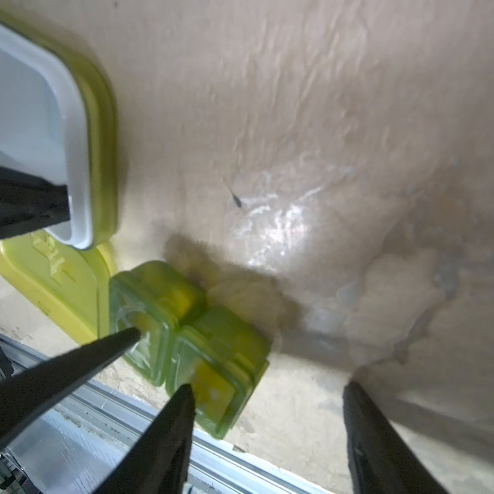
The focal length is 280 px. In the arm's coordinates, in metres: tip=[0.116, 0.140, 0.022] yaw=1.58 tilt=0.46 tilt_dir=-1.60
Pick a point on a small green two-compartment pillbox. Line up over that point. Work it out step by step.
Small green two-compartment pillbox: pixel (187, 334)
Spot straight below the gripper: (289, 368)
Offset right in the picture ≈ -0.029 m
Offset up in the picture ≈ 0.021 m
Picture right, in the arm's axes = (cos(yaw), sin(yaw)) = (cos(1.58), sin(1.58)) = (-0.009, 1.000)
Picture up, in the arm's axes = (-sin(yaw), cos(yaw)) = (-1.000, -0.009)
Move = offset right * picture right + offset up * picture up = -0.029 * (-0.009, 1.000) + 0.021 * (-1.000, -0.009) = (-0.021, -0.029) m
Target = tip + move = (0.116, 0.140) + (-0.021, -0.029) = (0.095, 0.111) m
Distance to move = sqrt((-0.021)^2 + (-0.029)^2) = 0.036 m
Lined up to begin with (within 0.02 m)? 0.036 >= 0.02, so no
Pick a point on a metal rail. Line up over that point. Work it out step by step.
Metal rail: pixel (265, 466)
Spot straight below the gripper: (289, 368)
Offset right in the picture ≈ -0.013 m
Offset up in the picture ≈ -0.078 m
Picture right, in the arm's axes = (cos(yaw), sin(yaw)) = (cos(1.58), sin(1.58)) = (-0.009, 1.000)
Picture up, in the arm's axes = (-sin(yaw), cos(yaw)) = (-1.000, -0.009)
Move = offset right * picture right + offset up * picture up = -0.013 * (-0.009, 1.000) + (-0.078) * (-1.000, -0.009) = (0.078, -0.012) m
Target = tip + move = (0.116, 0.140) + (0.078, -0.012) = (0.194, 0.128) m
Distance to move = sqrt(0.078^2 + (-0.012)^2) = 0.079 m
Lined up to begin with (within 0.02 m)? 0.079 >= 0.02, so no
